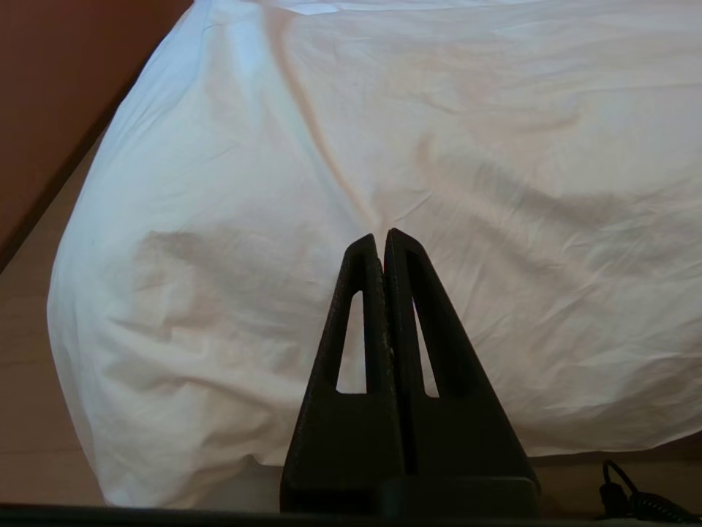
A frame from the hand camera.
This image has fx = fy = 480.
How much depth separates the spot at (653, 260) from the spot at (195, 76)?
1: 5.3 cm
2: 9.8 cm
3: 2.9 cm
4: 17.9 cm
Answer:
2
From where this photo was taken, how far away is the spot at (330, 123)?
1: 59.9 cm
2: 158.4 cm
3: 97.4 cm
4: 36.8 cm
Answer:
4
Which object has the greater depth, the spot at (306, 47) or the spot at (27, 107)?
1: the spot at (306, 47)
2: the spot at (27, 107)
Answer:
2
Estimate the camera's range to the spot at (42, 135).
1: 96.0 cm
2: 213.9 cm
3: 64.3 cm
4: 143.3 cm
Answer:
4
